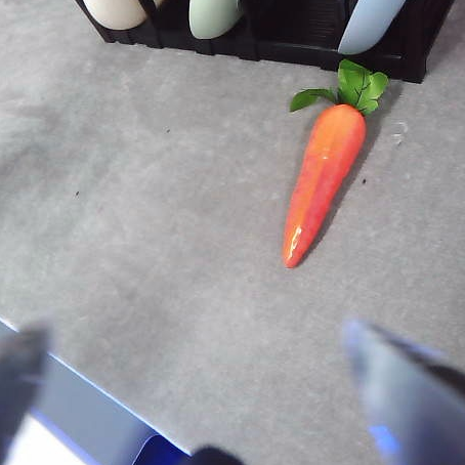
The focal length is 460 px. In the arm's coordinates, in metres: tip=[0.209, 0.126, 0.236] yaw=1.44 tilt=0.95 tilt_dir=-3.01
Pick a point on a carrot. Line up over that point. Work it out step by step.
Carrot: pixel (323, 179)
Spot straight below the gripper: (312, 435)
Offset right in the picture ≈ 0.035 m
Offset up in the picture ≈ 0.185 m
Picture right, in the arm's axes = (cos(yaw), sin(yaw)) = (cos(1.44), sin(1.44)) = (0.130, 0.991)
Picture up, in the arm's axes = (-sin(yaw), cos(yaw)) = (-0.991, 0.130)
Move = offset right * picture right + offset up * picture up = 0.035 * (0.130, 0.991) + 0.185 * (-0.991, 0.130) = (-0.179, 0.059) m
Goal = tip + move = (0.209, 0.126) + (-0.179, 0.059) = (0.030, 0.185) m
Distance to move = sqrt((-0.179)^2 + 0.059^2) = 0.188 m
Lined up already (within 0.02 m)? 0.188 >= 0.02, so no
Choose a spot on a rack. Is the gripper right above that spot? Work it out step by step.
Rack: pixel (277, 37)
Spot straight below the gripper: (312, 435)
Offset right in the picture ≈ 0.012 m (measured in the arm's xy plane; from this camera angle, the point appears left of the landing spot)
Offset up in the picture ≈ 0.372 m
Picture right, in the arm's axes = (cos(yaw), sin(yaw)) = (cos(1.44), sin(1.44)) = (0.130, 0.991)
Picture up, in the arm's axes = (-sin(yaw), cos(yaw)) = (-0.991, 0.130)
Move = offset right * picture right + offset up * picture up = 0.012 * (0.130, 0.991) + 0.372 * (-0.991, 0.130) = (-0.367, 0.060) m
Goal = tip + move = (0.209, 0.126) + (-0.367, 0.060) = (-0.158, 0.186) m
Distance to move = sqrt((-0.367)^2 + 0.060^2) = 0.372 m
Lined up (within 0.02 m)? 0.372 >= 0.02, so no
